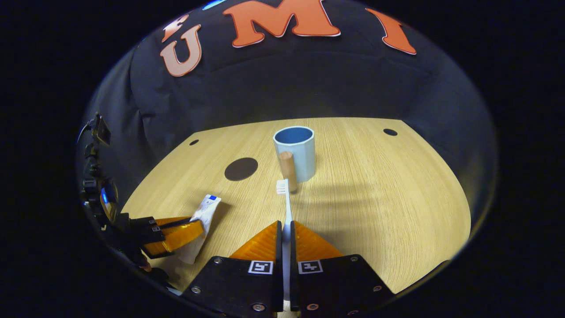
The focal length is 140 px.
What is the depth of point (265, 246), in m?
0.09
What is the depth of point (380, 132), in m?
0.40
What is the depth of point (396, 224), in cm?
16.0
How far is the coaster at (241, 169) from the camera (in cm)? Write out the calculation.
Physical size ≈ 9.5 cm
Edge pixels: (225, 177), (257, 161)
Size in pixels = √((257 - 225)² + (177 - 161)²) = 36 px
Depth = focal length × physical size / size in pixels = 140 × 9.5 / 36 = 36.9 cm
